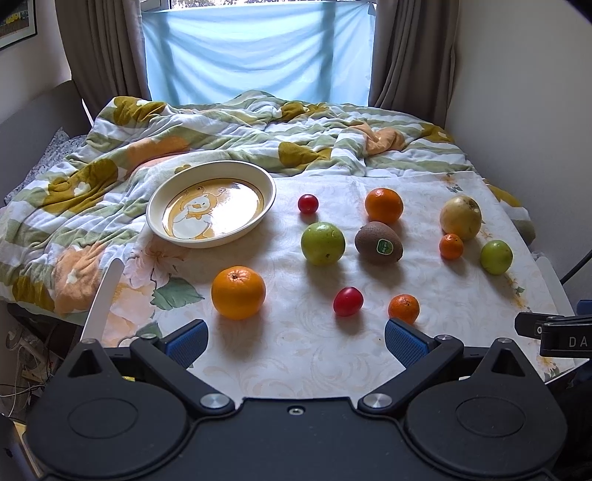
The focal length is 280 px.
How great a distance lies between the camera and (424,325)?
0.939 feet

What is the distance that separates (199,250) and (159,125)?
78.3 centimetres

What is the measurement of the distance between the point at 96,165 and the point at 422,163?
3.836 ft

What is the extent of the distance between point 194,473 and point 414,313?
10.95 inches

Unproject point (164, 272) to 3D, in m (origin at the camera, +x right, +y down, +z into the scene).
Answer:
(-0.171, 0.017, 0.331)

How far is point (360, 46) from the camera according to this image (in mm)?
1177

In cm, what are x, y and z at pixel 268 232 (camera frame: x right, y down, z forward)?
(-3.7, -3.7, 37.9)

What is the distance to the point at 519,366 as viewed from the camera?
64 mm

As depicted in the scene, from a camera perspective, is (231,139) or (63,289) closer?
(63,289)

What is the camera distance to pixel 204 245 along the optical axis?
1.093 feet

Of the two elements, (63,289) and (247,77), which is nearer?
(63,289)

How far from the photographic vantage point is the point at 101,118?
0.832m

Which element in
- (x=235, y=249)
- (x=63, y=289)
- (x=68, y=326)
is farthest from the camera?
(x=68, y=326)

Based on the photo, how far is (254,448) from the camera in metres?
0.046

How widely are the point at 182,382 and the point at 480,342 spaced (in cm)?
32.9

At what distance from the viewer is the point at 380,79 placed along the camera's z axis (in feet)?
3.988

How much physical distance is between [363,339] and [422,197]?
0.296 meters

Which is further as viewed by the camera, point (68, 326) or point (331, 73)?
point (331, 73)

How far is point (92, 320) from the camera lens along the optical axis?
247 mm

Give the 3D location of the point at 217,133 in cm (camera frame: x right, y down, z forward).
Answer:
(-28.5, -45.8, 90.7)

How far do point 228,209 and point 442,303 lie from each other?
32.5cm

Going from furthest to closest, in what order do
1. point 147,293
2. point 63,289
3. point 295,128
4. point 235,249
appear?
point 295,128, point 63,289, point 235,249, point 147,293

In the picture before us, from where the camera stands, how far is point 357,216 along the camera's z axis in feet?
1.319
